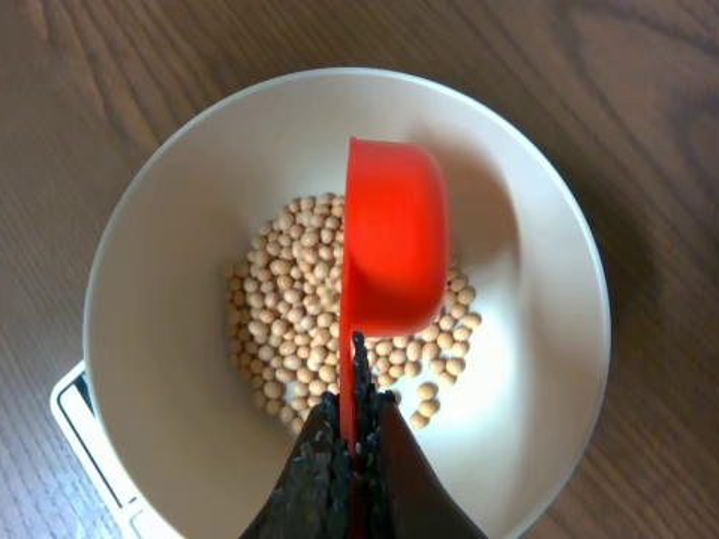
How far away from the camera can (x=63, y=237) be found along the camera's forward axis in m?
0.275

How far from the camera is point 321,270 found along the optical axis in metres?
0.212

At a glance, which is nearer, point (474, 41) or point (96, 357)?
point (96, 357)

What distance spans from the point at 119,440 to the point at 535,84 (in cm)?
26.2

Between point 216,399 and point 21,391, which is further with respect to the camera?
point 21,391

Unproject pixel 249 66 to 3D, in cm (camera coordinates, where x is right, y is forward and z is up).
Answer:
(-6.6, 28.5, 12.1)

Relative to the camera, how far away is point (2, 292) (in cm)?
27.2

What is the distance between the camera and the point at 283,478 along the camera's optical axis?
71 mm

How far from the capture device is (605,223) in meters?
0.254

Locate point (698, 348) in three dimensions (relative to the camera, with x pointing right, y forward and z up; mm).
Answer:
(164, 240, -38)

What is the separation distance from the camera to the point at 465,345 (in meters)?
0.208

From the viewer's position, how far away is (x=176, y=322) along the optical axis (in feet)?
0.631

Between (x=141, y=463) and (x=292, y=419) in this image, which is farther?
(x=292, y=419)

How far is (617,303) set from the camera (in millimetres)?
246

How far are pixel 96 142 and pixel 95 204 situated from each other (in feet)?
0.127

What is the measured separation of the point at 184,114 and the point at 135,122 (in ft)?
0.102

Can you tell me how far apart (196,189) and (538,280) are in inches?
5.13

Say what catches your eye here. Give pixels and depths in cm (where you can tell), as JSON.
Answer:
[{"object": "bowl", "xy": [165, 225], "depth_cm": 18.0}, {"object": "red scoop", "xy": [393, 246]}]
